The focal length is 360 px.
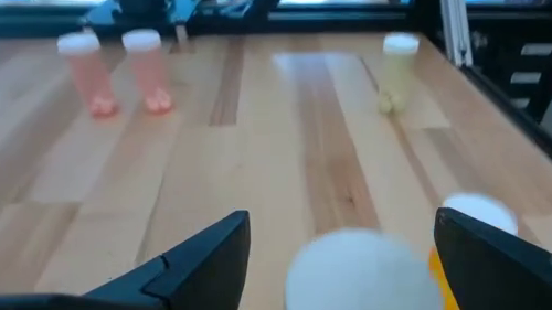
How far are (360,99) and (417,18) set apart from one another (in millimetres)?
226

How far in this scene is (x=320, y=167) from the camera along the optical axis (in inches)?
9.77

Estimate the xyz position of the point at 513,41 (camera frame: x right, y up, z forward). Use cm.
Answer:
(33.5, 16.1, 47.4)

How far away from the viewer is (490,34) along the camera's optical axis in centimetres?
47.2

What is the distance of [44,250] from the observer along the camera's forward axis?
20.0cm

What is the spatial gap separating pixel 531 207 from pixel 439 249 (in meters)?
0.155

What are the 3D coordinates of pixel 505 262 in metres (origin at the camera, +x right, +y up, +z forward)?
(0.047, -0.022, 0.068)

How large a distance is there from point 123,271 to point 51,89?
24.8 cm

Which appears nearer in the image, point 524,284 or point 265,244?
point 524,284

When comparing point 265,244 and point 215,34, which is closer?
point 265,244

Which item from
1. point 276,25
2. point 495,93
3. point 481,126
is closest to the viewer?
point 481,126

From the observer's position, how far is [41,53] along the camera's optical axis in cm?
42.9

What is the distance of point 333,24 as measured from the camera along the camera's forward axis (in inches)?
18.47

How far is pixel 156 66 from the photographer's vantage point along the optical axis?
0.293 metres

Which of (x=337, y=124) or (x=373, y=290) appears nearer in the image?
(x=373, y=290)

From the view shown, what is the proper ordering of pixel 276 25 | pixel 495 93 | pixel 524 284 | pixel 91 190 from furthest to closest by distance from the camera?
pixel 276 25
pixel 495 93
pixel 91 190
pixel 524 284

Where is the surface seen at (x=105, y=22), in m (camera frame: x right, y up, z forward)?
(-0.200, 0.157, 0.444)

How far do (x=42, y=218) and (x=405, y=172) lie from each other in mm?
227

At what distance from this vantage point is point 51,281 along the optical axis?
0.183 metres

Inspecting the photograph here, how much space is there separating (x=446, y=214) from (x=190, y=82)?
31.0cm

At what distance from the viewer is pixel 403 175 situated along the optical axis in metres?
0.236

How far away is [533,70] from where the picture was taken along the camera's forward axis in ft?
1.617

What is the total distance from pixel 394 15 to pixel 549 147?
0.289m
